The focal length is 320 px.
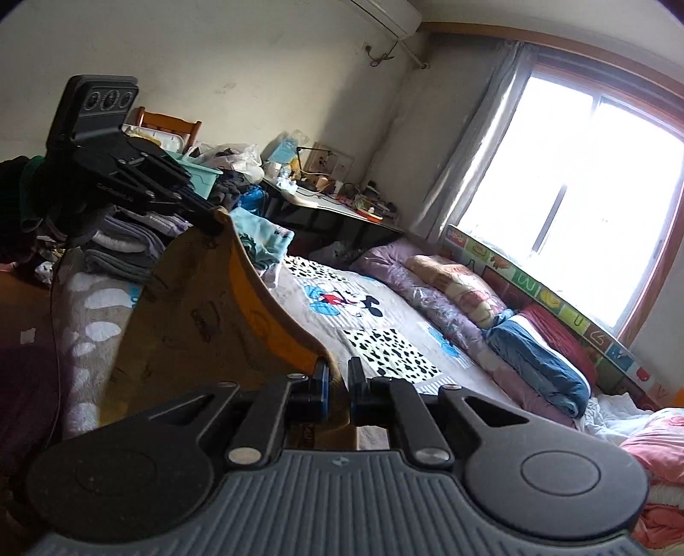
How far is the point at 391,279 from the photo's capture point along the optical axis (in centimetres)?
166.5

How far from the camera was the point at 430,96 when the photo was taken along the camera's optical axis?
6.748 feet

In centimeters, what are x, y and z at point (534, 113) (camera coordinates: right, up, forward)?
(128.1, 114.2, 156.7)

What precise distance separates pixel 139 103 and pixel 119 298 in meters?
1.45

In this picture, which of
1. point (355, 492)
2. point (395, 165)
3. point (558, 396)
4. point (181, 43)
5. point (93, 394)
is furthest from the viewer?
point (395, 165)

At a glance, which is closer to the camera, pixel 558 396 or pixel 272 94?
pixel 558 396

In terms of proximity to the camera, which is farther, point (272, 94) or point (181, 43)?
point (272, 94)

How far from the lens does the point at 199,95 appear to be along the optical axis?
1.53m

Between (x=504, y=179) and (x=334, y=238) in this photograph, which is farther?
(x=334, y=238)

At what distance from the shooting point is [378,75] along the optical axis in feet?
6.83

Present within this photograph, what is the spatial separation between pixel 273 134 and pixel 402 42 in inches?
52.99

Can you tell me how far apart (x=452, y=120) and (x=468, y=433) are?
91.59 inches

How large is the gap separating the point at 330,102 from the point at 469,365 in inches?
76.56

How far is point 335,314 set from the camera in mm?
1107

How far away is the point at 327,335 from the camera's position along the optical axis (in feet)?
3.15

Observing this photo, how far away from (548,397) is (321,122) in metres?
2.18

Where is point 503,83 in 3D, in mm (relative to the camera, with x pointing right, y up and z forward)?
(1070, 1336, 1554)

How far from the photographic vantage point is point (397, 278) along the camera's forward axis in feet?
5.46

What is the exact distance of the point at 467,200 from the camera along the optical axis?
1875 mm

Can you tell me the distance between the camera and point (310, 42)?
1676 mm

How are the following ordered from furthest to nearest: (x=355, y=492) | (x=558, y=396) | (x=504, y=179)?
(x=504, y=179)
(x=558, y=396)
(x=355, y=492)

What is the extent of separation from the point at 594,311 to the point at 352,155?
205.9 cm

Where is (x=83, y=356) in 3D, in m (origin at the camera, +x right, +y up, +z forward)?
(-0.492, -0.133, 0.455)
